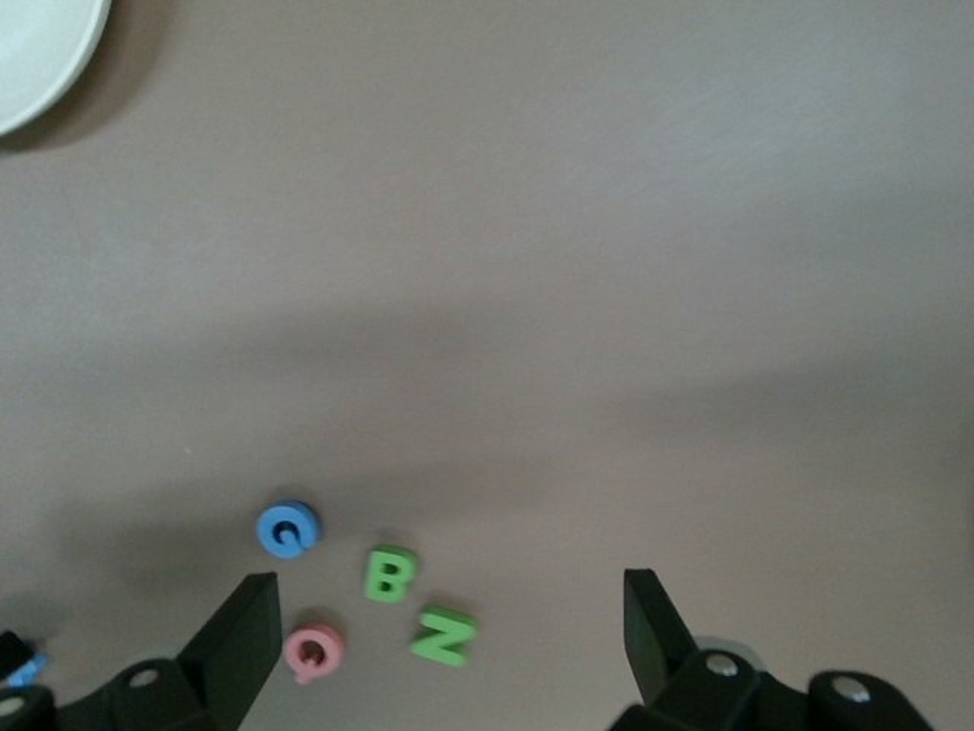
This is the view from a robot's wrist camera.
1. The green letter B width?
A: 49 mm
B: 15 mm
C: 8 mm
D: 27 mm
D
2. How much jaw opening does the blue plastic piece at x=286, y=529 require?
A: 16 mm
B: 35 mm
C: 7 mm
B
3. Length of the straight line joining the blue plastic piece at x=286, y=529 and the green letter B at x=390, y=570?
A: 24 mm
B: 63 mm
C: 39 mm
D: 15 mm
B
